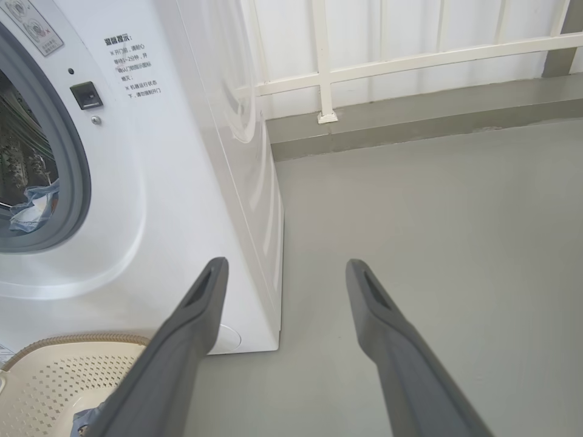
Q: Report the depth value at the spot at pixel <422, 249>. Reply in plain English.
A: In this image, the depth of the spot at pixel <422, 249> is roughly 656mm.
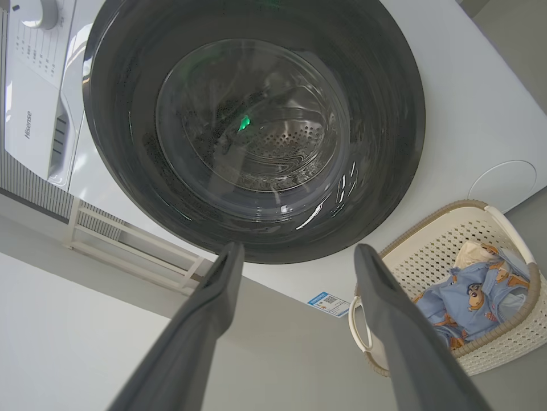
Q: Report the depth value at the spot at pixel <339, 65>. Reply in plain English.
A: In this image, the depth of the spot at pixel <339, 65> is roughly 333mm.
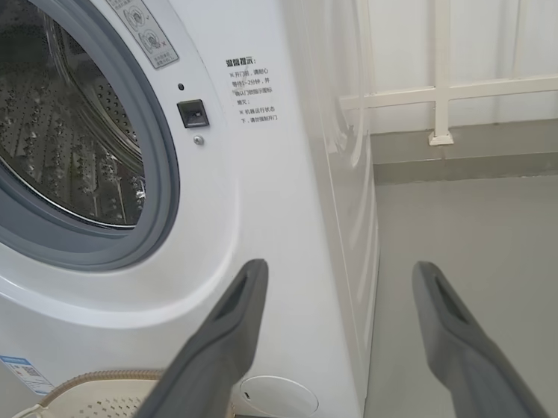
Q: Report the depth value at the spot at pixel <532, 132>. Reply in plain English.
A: In this image, the depth of the spot at pixel <532, 132> is roughly 991mm.
